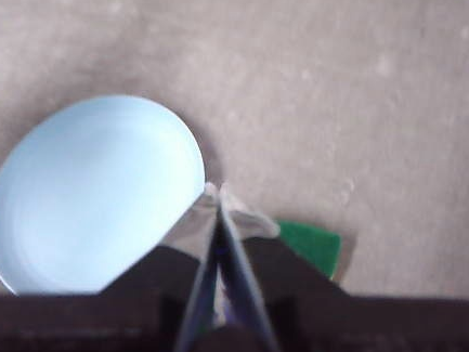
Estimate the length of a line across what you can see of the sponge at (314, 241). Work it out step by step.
True span ~ 4.7 cm
Endpoints: (286, 220), (338, 260)
Span in pixels = sqrt((338 - 286)**2 + (260 - 220)**2) = 66 px
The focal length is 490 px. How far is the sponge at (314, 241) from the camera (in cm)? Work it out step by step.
Distance from the camera = focal length * true span / span in pixels = 490 * 4.7 / 66 = 34.9 cm
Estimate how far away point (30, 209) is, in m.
0.454
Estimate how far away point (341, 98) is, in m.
0.469
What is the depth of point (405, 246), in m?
0.384
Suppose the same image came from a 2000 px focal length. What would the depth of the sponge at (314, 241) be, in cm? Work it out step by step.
Distance from the camera = focal length * true span / span in pixels = 2000 * 4.7 / 66 = 142.4 cm
